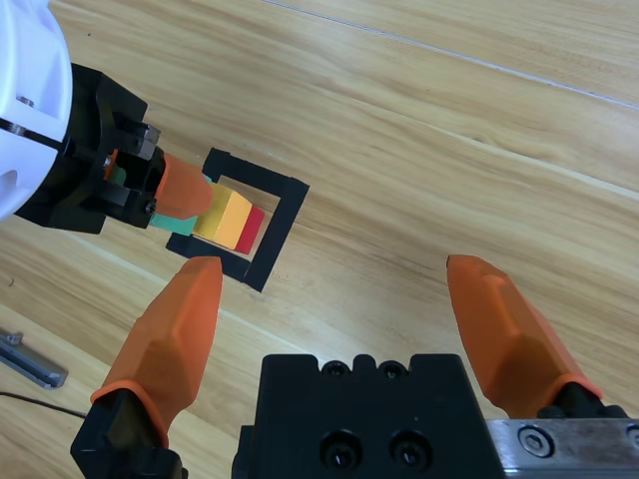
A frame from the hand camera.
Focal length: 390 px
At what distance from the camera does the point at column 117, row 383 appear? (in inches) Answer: 3.3 in.
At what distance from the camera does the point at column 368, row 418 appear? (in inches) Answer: 2.8 in.
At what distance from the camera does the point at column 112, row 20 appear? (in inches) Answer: 16.0 in.
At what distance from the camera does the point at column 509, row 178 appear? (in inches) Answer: 12.5 in.
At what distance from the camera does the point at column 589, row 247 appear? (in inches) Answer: 11.8 in.
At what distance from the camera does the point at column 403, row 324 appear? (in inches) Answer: 12.4 in.
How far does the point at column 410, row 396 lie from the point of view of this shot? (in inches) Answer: 2.9 in.
